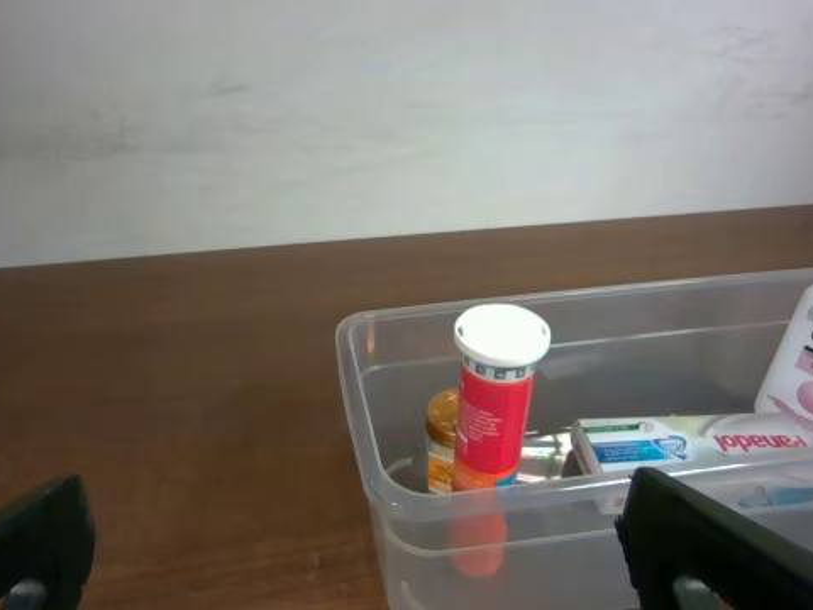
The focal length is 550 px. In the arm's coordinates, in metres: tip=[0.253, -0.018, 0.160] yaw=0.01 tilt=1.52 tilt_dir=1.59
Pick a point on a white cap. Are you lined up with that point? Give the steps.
White cap: pixel (502, 332)
Going straight down, the gripper lands: below the image
Gap right in the image ≈ 0.050 m
Gap up in the image ≈ 0.106 m
Image right, in the arm's axes = (cos(yaw), sin(yaw)) = (cos(0.01), sin(0.01)) = (1.000, 0.010)
Image up, in the arm's axes = (-sin(yaw), cos(yaw)) = (-0.010, 1.000)
Move = gap right * image right + gap up * image up = 0.050 * (1.000, 0.010) + 0.106 * (-0.010, 1.000) = (0.049, 0.106) m
New position = tip + move = (0.253, -0.018) + (0.049, 0.106) = (0.302, 0.088) m
Distance to move = sqrt(0.049^2 + 0.106^2) = 0.117 m
Lined up (within 0.02 m)? 0.117 >= 0.02, so no
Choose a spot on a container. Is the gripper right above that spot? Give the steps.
Container: pixel (663, 346)
Going straight down, the gripper lands: below the image
Gap right in the image ≈ 0.180 m
Gap up in the image ≈ 0.214 m
Image right, in the arm's axes = (cos(yaw), sin(yaw)) = (cos(0.01), sin(0.01)) = (1.000, 0.010)
Image up, in the arm's axes = (-sin(yaw), cos(yaw)) = (-0.010, 1.000)
Move = gap right * image right + gap up * image up = 0.180 * (1.000, 0.010) + 0.214 * (-0.010, 1.000) = (0.178, 0.216) m
New position = tip + move = (0.253, -0.018) + (0.178, 0.216) = (0.431, 0.198) m
Distance to move = sqrt(0.178^2 + 0.216^2) = 0.280 m
Lined up (within 0.02 m)? 0.280 >= 0.02, so no
